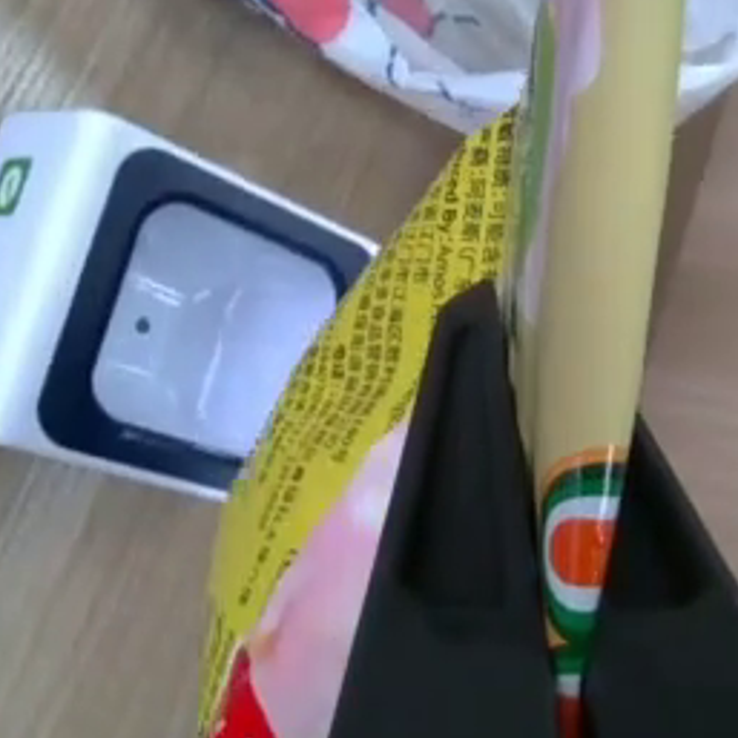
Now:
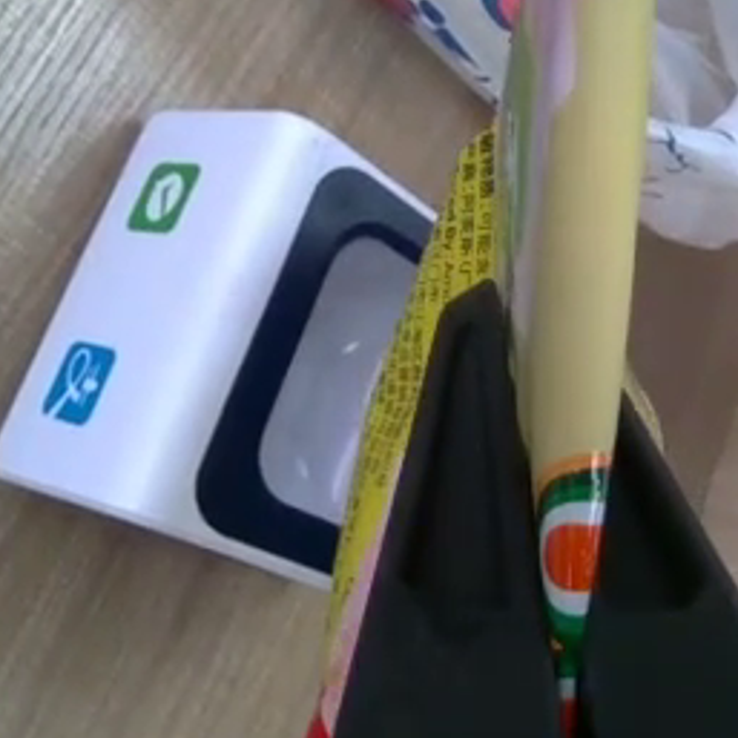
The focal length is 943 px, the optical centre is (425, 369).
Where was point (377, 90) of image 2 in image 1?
[226, 67]
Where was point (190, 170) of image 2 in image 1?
[26, 163]
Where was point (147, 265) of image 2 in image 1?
out of view
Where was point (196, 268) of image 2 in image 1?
[32, 241]
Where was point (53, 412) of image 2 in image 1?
out of view
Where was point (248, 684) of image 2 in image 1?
[165, 580]
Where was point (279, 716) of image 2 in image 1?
[199, 606]
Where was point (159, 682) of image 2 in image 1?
[80, 579]
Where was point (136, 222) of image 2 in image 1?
out of view
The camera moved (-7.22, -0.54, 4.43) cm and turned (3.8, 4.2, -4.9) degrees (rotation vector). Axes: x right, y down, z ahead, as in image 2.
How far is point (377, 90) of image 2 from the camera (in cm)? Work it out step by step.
In image 1: (226, 67)
Lens distortion: small
With the camera's turn undone = (226, 67) rotated by (-3.8, -4.2, 4.9) degrees = (181, 111)
Parallax in x = 181 - 377 = -196 px
Pixels from centre = 181 - 425 = -244 px
Depth = (focal length × move right - pixels from centre × move ahead) / parallax = (943 × (-7.22) - (-244) × 4.43) / (-196) = (-6808.46 - (-1080.92)) / (-196) = -5727.54 / (-196) = 29.2 cm
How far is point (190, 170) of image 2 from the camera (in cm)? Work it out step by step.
In image 1: (26, 163)
Lens distortion: small
With the camera's turn undone = (26, 163) rotated by (-3.8, -4.2, 4.9) degrees = (-35, 185)
Parallax in x = -35 - 190 = -225 px
Pixels from centre = -35 - 425 = -460 px
Depth = (focal length × move right - pixels from centre × move ahead) / parallax = (943 × (-7.22) - (-460) × 4.43) / (-225) = (-6808.46 - (-2037.8)) / (-225) = -4770.66 / (-225) = 21.2 cm
